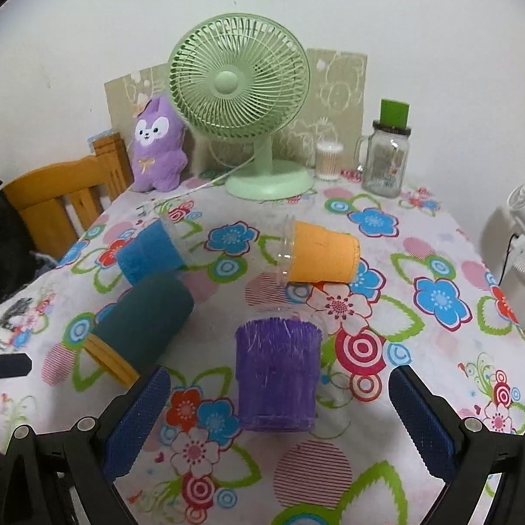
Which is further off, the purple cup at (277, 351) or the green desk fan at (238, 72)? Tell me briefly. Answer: Looks like the green desk fan.
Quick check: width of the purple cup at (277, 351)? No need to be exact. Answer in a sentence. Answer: My estimate is 6 centimeters.
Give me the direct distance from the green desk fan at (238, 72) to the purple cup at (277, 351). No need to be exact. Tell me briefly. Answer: About 34 centimeters apart.
